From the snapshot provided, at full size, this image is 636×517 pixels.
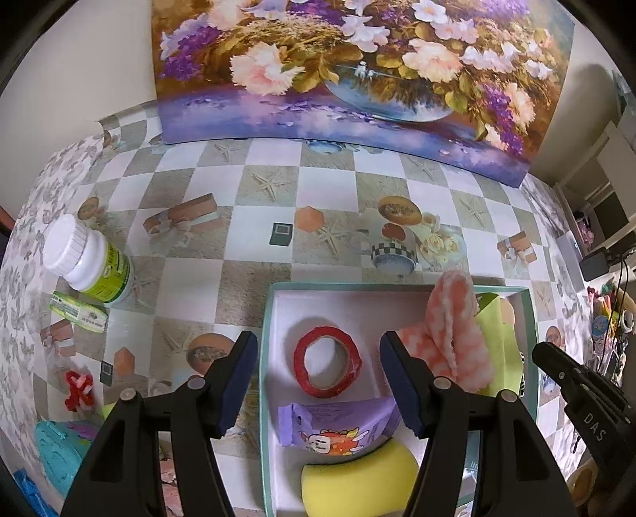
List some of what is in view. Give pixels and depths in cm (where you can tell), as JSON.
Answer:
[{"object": "yellow sponge", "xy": [357, 477], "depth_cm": 13.4}, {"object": "red tape roll", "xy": [328, 362], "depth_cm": 19.3}, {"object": "purple packet", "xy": [338, 430], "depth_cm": 13.4}, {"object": "red pipe-cleaner twist", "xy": [79, 390]}, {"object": "teal box", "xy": [265, 358], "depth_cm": 17.2}]

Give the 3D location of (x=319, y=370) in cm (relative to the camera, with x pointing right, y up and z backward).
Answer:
(0.2, -8.0, -19.0)

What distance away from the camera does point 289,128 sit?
26.9 cm

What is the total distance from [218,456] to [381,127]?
1.314ft

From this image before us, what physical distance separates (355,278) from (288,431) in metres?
0.14

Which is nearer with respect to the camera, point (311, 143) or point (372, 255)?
point (372, 255)

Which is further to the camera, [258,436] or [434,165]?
[434,165]

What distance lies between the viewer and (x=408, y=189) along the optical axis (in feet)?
0.88

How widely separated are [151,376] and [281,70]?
34.8 centimetres

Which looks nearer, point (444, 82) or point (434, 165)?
point (444, 82)

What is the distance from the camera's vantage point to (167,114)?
0.759 ft

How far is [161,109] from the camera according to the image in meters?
0.22

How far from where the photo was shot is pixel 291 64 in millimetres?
200

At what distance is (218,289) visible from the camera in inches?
8.25

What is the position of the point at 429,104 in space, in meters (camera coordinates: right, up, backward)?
(0.142, 0.213, -0.230)

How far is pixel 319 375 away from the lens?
0.618 feet

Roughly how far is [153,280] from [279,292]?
0.443 feet

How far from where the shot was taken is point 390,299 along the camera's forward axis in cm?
21.3
